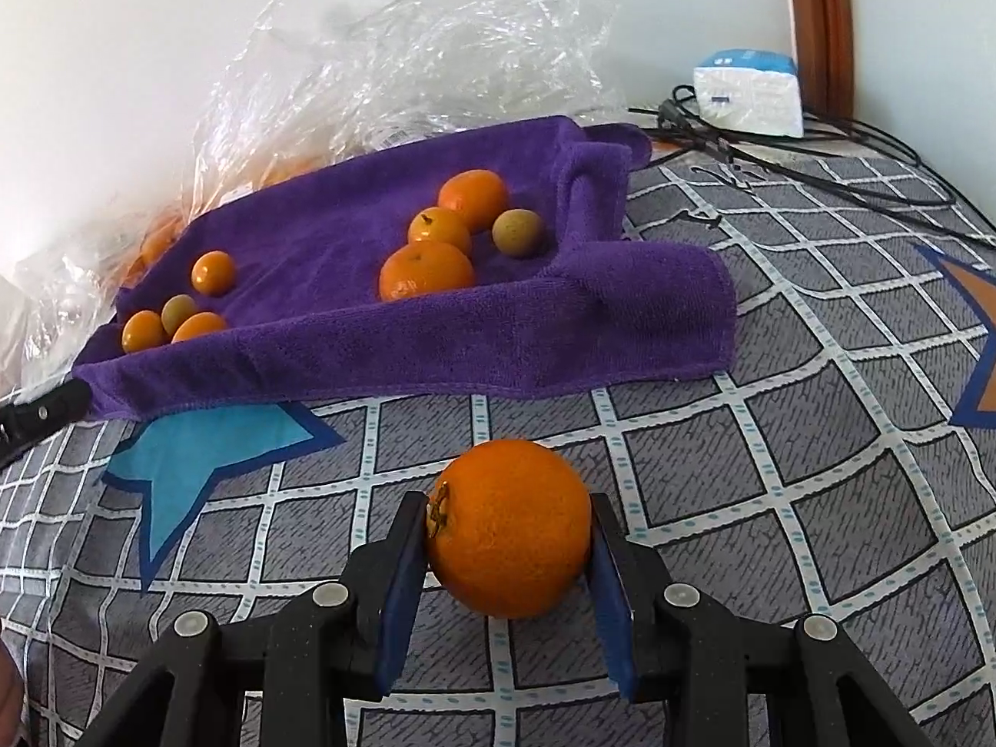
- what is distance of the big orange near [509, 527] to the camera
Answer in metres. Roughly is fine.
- 0.09 metres or so.
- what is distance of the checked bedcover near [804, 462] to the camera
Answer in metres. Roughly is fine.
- 0.12 metres or so.
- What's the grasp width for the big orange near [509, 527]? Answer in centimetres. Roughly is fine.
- Something like 4 centimetres.
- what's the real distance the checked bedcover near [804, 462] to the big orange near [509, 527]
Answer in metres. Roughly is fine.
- About 0.09 metres, straight-line.
